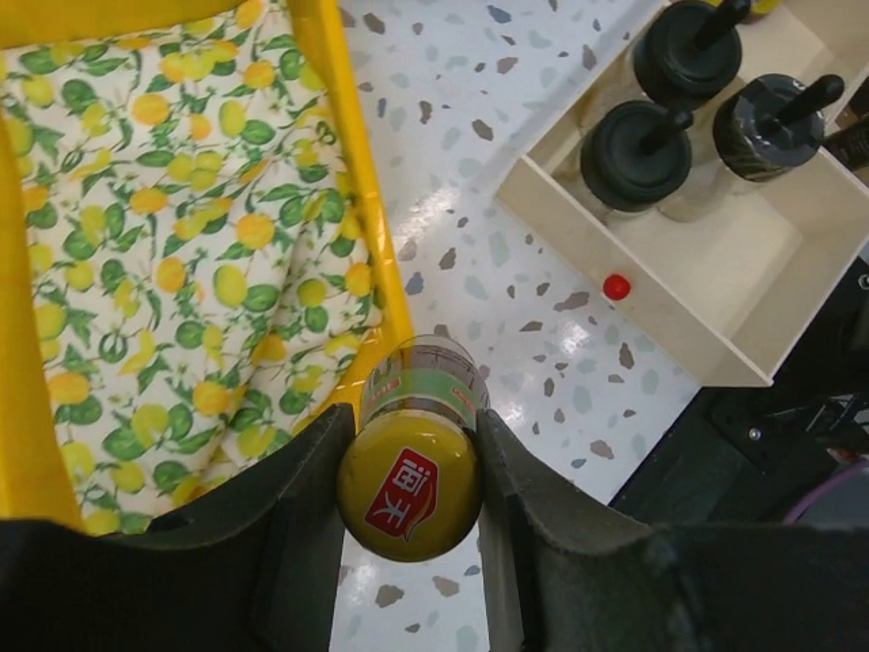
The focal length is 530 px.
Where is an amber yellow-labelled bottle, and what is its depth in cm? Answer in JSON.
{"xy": [409, 474], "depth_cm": 11.3}
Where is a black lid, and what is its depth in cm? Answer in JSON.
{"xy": [626, 177], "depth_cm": 30.7}
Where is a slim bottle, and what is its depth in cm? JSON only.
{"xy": [765, 135], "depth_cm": 32.1}
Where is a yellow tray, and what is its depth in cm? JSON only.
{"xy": [34, 485], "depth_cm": 29.6}
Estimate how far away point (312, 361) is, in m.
0.37
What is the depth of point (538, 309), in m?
0.41
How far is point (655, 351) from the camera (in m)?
0.42
